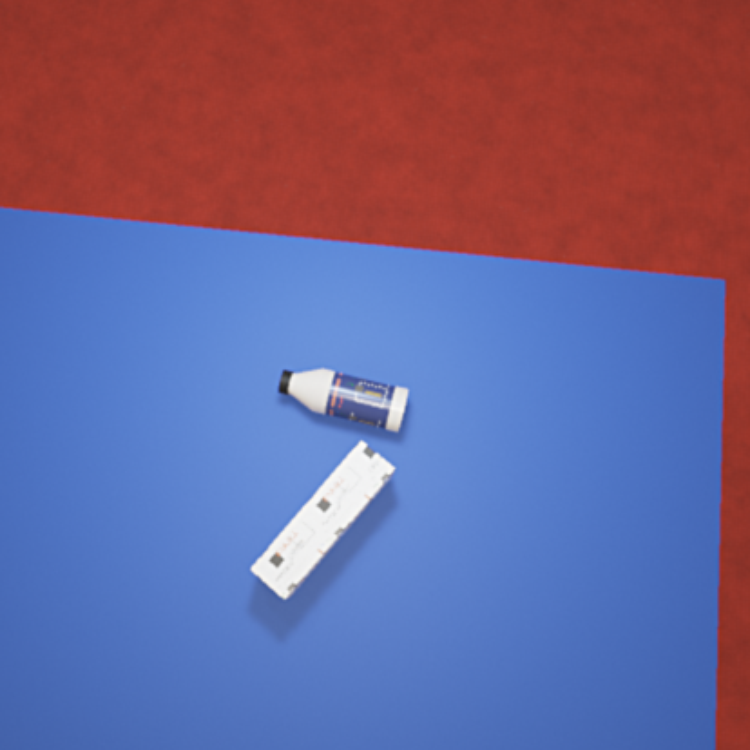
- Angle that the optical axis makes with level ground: 76°
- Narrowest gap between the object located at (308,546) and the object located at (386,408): 29 millimetres
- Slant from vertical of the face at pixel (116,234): 90°
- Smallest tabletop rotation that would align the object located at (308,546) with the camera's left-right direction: 50°
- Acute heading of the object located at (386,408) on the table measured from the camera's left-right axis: 14°
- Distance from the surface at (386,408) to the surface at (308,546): 187 millimetres
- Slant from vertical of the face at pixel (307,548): 90°
